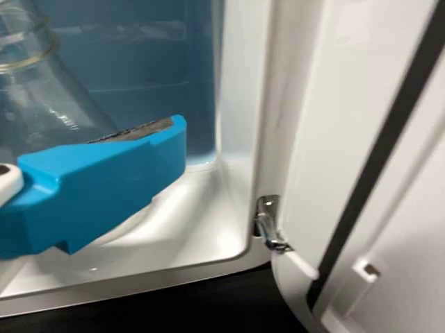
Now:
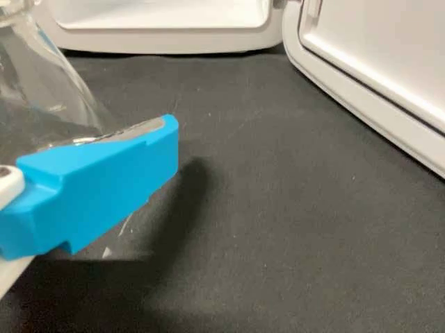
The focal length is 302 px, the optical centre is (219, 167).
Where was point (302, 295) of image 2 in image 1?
out of view
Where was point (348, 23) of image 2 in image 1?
out of view
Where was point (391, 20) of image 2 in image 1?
out of view
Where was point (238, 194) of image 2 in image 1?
out of view
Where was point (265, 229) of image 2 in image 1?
out of view
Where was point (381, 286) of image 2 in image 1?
out of view
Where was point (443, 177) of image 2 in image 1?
out of view
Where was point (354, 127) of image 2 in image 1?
out of view
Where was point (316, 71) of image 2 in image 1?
out of view
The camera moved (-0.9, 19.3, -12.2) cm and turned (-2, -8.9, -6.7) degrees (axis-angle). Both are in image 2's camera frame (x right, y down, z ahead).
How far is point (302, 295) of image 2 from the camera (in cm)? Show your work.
In image 1: out of view, so can't triangulate
Depth: about 14.5 cm
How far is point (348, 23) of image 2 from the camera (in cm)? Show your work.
In image 1: out of view, so can't triangulate
Depth: about 22.8 cm
